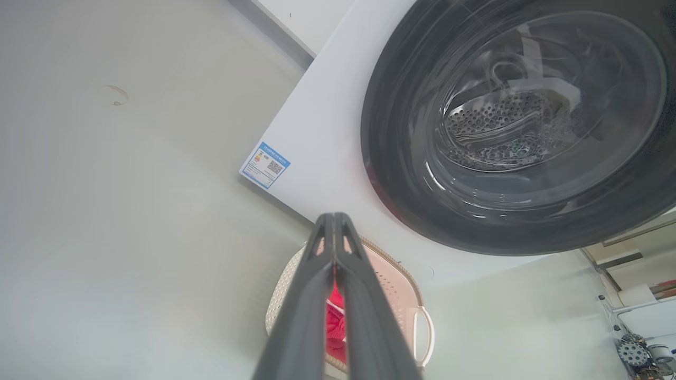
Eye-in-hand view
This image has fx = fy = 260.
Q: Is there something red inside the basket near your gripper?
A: Yes, there is a red cloth item in the basket.
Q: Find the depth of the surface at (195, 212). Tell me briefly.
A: The surface at (195, 212) sits 508 mm from the camera.
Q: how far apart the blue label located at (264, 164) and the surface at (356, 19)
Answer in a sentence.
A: The segment joining the blue label located at (264, 164) and the surface at (356, 19) has a length of 319 mm.
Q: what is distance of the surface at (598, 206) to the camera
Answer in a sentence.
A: Measured from the camera, the surface at (598, 206) is 374 mm away.
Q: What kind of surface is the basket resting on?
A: A smooth, light grey floor
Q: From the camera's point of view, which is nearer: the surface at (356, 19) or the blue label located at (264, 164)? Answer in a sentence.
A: Checking the surface at (356, 19) against the blue label located at (264, 164), the one with less depth is the surface at (356, 19).
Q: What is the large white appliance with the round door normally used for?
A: Washing clothes
